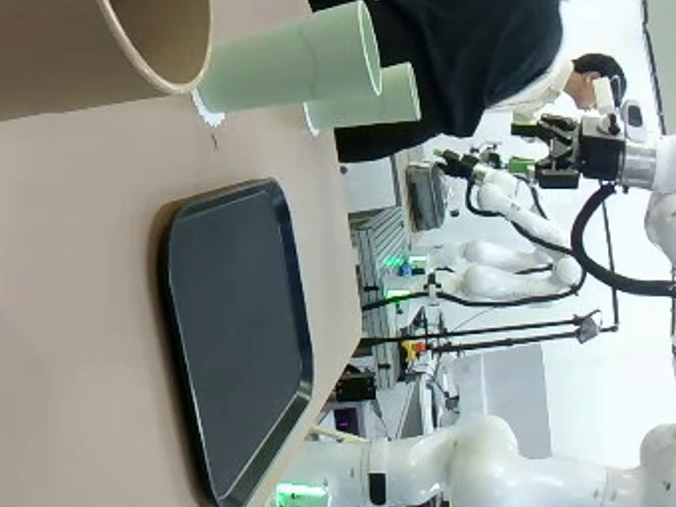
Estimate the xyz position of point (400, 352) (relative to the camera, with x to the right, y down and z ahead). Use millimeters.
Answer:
(256, 396, 2877)

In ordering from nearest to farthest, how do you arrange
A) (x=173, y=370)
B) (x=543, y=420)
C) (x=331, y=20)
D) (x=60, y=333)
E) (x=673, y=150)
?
(x=60, y=333) < (x=173, y=370) < (x=331, y=20) < (x=673, y=150) < (x=543, y=420)

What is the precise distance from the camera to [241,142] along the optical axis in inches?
29.47

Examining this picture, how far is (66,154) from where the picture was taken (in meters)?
0.414

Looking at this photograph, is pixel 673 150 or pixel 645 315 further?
pixel 645 315

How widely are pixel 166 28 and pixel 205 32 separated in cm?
1.5

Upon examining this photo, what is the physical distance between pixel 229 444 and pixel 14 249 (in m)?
0.311

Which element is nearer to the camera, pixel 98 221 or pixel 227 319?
pixel 98 221

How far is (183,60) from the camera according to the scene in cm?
21.9

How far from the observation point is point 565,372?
3.472 meters

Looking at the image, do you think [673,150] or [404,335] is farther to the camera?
[404,335]

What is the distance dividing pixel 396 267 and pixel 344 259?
171.3 cm

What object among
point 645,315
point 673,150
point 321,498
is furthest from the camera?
point 645,315

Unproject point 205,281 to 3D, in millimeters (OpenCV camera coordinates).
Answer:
(-110, 23, 595)

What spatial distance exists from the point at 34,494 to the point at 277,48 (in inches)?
16.86

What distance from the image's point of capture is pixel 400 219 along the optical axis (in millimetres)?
2820

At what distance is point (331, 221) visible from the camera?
1.125 meters

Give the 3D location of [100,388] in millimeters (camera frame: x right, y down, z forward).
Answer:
(-145, 83, 421)

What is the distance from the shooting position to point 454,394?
9.670ft

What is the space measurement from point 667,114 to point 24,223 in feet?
13.286

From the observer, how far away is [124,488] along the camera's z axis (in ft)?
1.410

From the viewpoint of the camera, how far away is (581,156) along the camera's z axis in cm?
92.1

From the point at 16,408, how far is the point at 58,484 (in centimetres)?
5.5
